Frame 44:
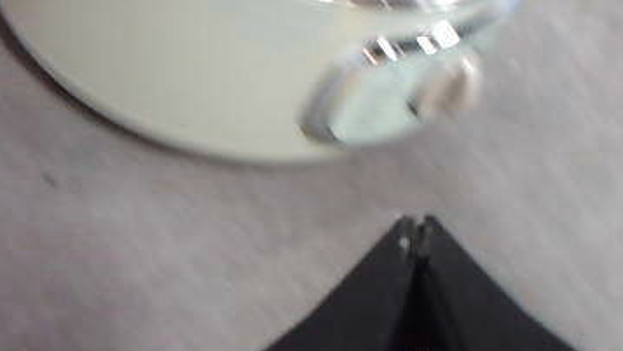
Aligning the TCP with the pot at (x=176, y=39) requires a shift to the left.
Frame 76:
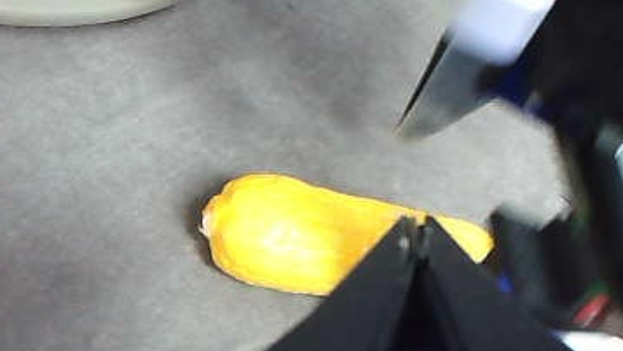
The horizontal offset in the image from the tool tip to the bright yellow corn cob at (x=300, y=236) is 4.6 cm left.
